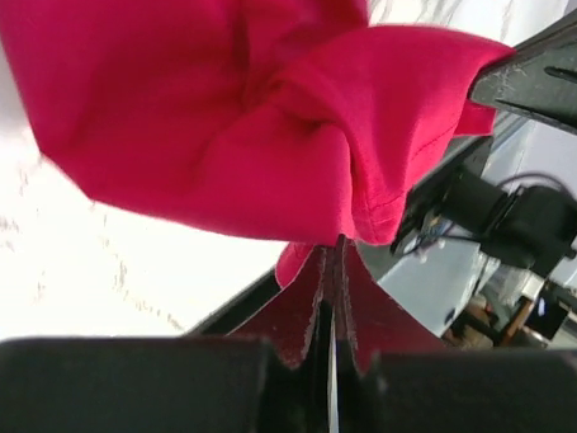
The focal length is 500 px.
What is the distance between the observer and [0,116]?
0.568ft

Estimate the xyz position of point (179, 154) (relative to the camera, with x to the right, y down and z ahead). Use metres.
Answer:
(-0.039, -0.023, 0.184)

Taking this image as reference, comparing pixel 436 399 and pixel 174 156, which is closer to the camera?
pixel 436 399

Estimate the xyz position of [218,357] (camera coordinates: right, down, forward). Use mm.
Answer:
(-5, 9, 34)

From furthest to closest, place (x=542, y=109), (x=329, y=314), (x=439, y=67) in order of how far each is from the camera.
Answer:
(x=542, y=109)
(x=439, y=67)
(x=329, y=314)

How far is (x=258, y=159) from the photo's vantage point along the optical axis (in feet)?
0.550

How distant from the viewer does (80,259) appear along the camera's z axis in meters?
0.232

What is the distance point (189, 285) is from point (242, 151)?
0.495ft

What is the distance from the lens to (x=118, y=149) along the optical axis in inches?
7.37

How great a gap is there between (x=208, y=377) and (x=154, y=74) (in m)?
0.183

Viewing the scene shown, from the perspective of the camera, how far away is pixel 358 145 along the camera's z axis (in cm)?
16.9

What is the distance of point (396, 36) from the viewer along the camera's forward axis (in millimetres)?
201

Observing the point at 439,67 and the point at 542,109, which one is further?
the point at 542,109

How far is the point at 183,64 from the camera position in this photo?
20.3cm

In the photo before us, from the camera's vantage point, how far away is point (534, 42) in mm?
216

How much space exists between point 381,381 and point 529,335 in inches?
143.17

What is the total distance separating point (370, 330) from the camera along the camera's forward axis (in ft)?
0.262

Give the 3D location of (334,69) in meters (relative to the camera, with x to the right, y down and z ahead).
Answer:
(0.018, -0.056, 0.187)

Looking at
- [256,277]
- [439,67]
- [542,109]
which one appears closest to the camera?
[439,67]

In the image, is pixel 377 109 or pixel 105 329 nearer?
pixel 377 109

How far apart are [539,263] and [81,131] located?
42.9 centimetres

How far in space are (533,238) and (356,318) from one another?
1.414 ft

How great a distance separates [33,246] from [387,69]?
0.159 metres
